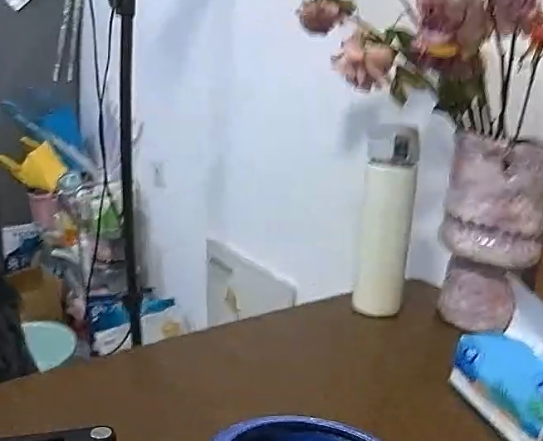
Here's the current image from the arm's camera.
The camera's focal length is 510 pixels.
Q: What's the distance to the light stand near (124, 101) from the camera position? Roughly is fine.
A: 86 cm, roughly.
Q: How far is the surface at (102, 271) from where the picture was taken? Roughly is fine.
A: Looks like 184 cm.
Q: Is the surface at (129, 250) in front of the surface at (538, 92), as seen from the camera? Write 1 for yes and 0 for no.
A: 0
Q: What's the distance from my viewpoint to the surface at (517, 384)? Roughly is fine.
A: Its depth is about 38 cm.
